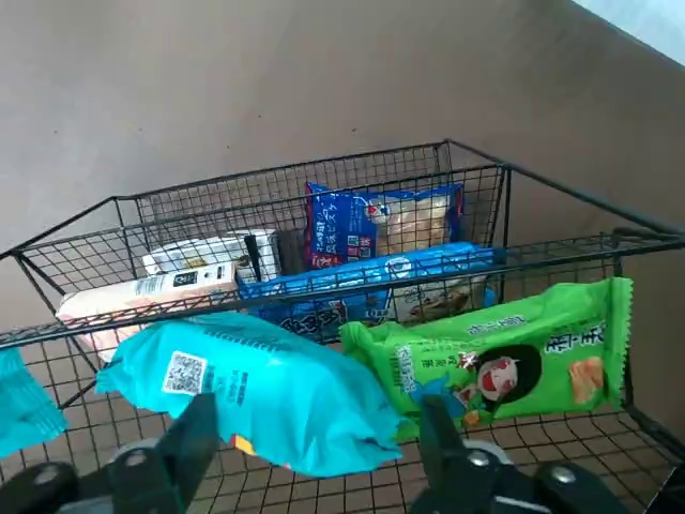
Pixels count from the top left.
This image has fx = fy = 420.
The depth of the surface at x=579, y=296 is 6.8 inches.
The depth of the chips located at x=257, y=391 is 5.9 inches.
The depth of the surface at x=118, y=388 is 6.3 inches.
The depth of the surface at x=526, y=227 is 21.4 inches.
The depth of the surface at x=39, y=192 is 21.5 inches.
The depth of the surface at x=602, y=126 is 20.7 inches.
